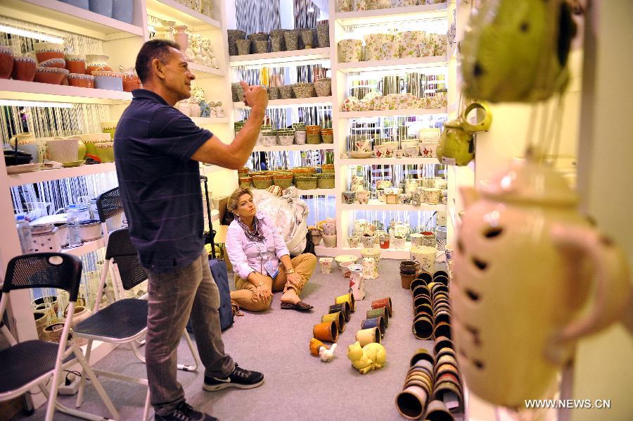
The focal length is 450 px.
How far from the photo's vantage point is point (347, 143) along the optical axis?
4734mm

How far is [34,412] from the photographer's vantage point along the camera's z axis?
2.28 meters

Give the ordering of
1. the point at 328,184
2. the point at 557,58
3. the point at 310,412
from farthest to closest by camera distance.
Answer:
the point at 328,184
the point at 310,412
the point at 557,58

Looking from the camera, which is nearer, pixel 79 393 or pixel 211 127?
pixel 79 393

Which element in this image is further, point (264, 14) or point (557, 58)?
point (264, 14)

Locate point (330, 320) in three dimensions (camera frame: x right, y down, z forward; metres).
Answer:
(0.09, 0.70, 2.88)

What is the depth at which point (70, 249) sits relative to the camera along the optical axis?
263cm

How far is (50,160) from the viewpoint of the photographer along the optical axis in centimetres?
261

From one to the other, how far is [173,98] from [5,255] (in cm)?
114

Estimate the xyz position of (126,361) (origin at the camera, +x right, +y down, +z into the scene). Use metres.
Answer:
(-1.15, 0.91, 2.75)

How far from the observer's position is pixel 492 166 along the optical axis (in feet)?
5.14

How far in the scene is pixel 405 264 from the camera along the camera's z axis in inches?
146

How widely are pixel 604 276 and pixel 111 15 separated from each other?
3451mm

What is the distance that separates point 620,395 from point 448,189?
3497mm

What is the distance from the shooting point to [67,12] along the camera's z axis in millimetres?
2666

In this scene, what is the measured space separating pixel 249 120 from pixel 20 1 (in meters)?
1.69

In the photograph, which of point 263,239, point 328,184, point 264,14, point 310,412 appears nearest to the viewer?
point 310,412

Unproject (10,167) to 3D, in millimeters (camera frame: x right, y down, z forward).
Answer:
(-1518, -211, 2252)

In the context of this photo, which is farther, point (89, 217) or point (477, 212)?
point (89, 217)

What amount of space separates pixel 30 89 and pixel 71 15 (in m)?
0.67

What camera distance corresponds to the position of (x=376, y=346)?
253cm

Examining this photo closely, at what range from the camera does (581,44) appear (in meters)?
0.66

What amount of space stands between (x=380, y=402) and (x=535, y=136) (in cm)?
145
